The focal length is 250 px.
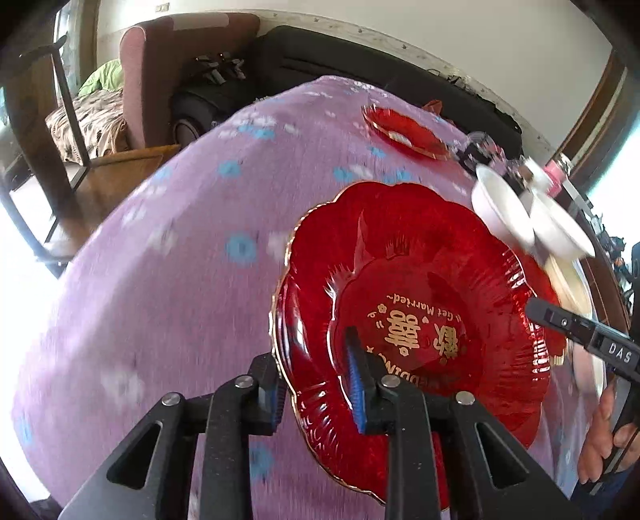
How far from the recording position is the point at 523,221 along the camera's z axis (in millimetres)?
267

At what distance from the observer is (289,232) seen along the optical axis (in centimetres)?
17.7

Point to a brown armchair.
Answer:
[176,69]

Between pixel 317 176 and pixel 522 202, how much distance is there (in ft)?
1.121

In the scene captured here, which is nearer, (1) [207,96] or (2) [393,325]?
(2) [393,325]

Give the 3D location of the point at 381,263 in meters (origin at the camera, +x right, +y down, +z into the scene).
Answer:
(0.043, -0.004, 0.168)

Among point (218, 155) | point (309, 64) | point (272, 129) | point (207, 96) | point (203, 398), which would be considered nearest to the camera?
point (203, 398)

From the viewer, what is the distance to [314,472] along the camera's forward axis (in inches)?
3.81

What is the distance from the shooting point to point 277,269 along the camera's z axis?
0.517ft

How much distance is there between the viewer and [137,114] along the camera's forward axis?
73.4cm

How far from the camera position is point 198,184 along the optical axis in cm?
17.3

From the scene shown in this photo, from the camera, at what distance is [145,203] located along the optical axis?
0.151 meters

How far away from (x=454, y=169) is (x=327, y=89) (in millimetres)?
293

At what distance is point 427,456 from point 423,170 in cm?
33.9

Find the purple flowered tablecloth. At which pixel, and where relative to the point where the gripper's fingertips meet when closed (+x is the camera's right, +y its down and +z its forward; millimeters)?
(160,280), offset (-95, -28, -6)

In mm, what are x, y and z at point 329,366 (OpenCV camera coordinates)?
(4, 42, 100)

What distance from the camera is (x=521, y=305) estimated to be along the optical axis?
148 millimetres

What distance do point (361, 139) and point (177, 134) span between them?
1.185 metres

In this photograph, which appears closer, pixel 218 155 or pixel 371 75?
pixel 218 155
